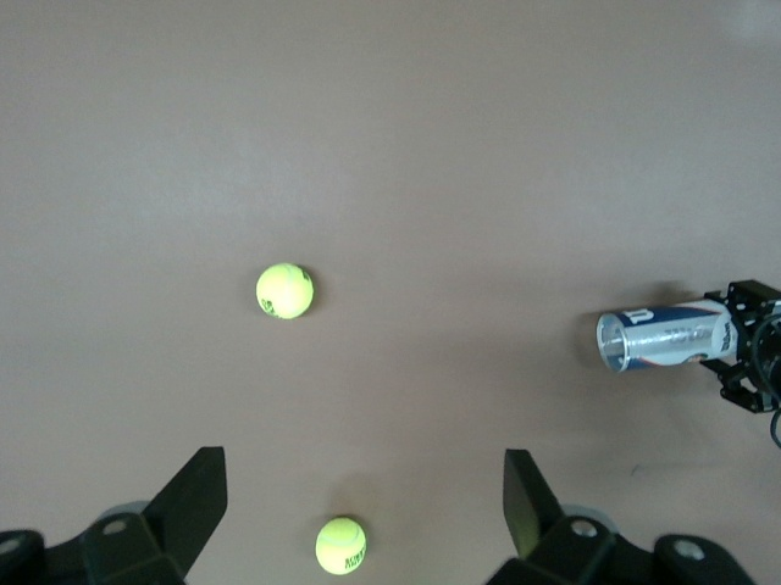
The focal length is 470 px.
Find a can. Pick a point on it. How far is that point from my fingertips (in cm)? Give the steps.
Where the fingertips would meet: at (364, 476), depth ≈ 16.4 cm
Can: at (687, 332), depth ≈ 55.1 cm
Forward = object depth - fingertip depth = 55.1 - 16.4 = 38.7 cm
Right of the fingertips ≈ 35.4 cm
Down from the fingertips ≈ -2.2 cm
Straight-line distance = √(forward² + right² + down²) = √(38.7² + 35.4² + (-2.2)²) = 52.5 cm
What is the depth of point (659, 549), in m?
0.099
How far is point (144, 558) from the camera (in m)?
0.090
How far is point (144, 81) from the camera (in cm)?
57.7
